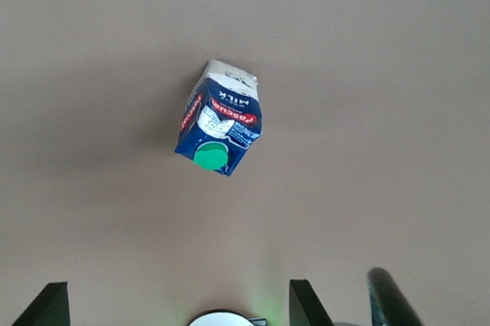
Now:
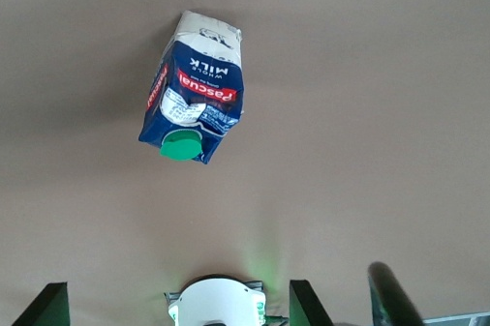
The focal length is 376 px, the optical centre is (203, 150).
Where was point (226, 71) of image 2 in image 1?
[247, 102]
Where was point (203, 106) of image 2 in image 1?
[232, 122]
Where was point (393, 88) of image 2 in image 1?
[386, 134]
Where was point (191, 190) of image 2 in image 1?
[204, 220]
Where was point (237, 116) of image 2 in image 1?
[258, 132]
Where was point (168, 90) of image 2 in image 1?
[206, 107]
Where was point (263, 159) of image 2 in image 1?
[271, 193]
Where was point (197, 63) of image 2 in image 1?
[224, 95]
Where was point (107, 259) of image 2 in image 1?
[119, 287]
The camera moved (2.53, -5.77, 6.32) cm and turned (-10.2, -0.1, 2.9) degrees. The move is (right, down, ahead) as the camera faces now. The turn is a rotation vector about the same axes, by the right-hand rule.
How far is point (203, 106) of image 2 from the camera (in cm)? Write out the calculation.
Same point in image 1: (232, 122)
Lens distortion: small
With the camera's turn undone = (232, 122) rotated by (10.2, 0.1, -2.9) degrees = (230, 52)
Disparity in y = 52 - 106 = -54 px
Pixels from centre = 52 - 150 = -98 px
Depth = (focal length * move down - pixels from centre * move ahead) / disparity = (376 * (-5.77) - (-98) * 6.32) / (-54) = (-2169.52 - (-619.36)) / (-54) = -1550.16 / (-54) = 28.7 cm
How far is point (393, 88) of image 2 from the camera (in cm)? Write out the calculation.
Same point in image 1: (386, 134)
Lens distortion: small
With the camera's turn undone = (386, 134) rotated by (10.2, 0.1, -2.9) degrees = (389, 56)
Disparity in y = 56 - 88 = -32 px
Pixels from centre = 56 - 150 = -94 px
Depth = (focal length * move down - pixels from centre * move ahead) / disparity = (376 * (-5.77) - (-94) * 6.32) / (-32) = (-2169.52 - (-594.08)) / (-32) = -1575.44 / (-32) = 49.2 cm
